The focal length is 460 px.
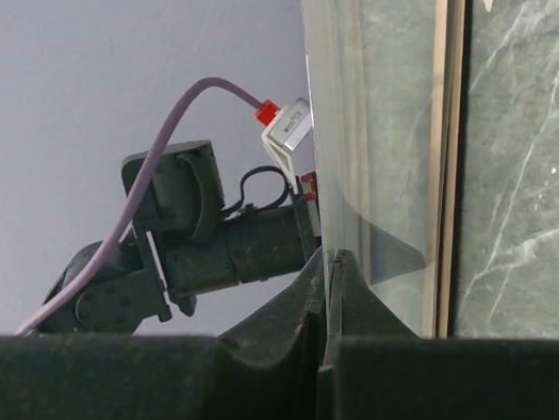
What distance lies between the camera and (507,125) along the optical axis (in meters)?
0.314

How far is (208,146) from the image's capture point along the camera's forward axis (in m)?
0.362

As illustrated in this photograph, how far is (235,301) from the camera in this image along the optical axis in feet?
2.414

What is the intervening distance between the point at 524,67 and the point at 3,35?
0.543m

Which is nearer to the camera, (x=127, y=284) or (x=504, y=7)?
(x=504, y=7)

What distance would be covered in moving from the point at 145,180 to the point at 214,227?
0.201 feet

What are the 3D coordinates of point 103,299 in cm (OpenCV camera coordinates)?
(-12.2, 6.3, 35.2)

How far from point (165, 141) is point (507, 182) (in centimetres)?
25.4

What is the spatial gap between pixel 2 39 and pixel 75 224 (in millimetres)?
224

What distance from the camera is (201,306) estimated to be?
720 mm

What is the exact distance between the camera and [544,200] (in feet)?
0.949

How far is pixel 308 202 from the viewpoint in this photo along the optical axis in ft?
1.205

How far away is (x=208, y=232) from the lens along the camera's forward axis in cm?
36.7

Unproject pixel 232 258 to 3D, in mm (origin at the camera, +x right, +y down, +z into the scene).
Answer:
(-35, 38, 373)

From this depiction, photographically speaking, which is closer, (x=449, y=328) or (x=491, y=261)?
(x=491, y=261)

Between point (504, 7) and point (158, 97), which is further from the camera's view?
point (158, 97)

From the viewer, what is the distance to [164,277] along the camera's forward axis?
0.370 m
